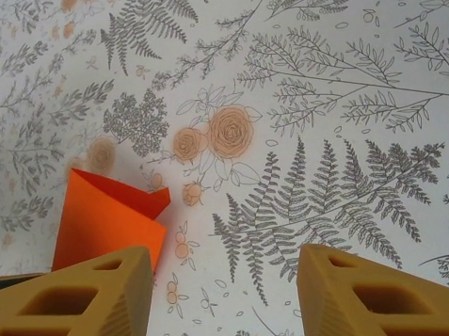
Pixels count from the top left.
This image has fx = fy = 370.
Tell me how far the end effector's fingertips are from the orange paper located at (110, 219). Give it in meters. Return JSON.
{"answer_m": 0.212}
